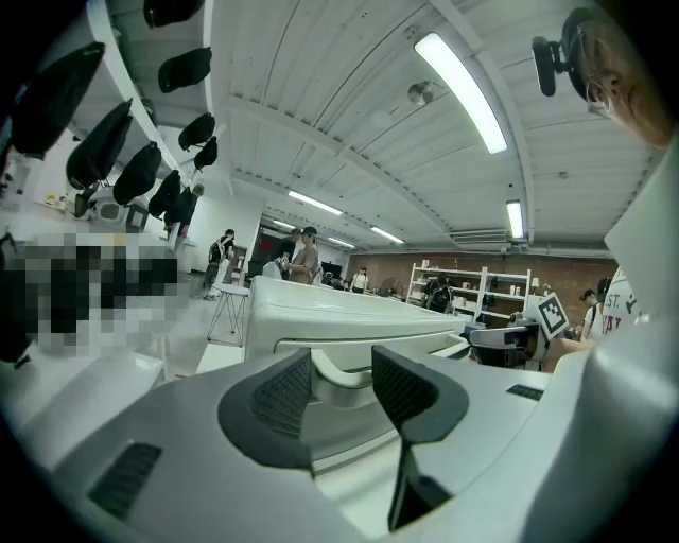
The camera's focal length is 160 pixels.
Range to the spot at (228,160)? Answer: That's 7.7ft.
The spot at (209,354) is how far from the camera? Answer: Somewhere near 1.2ft.
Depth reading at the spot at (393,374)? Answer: It's 0.3ft away.
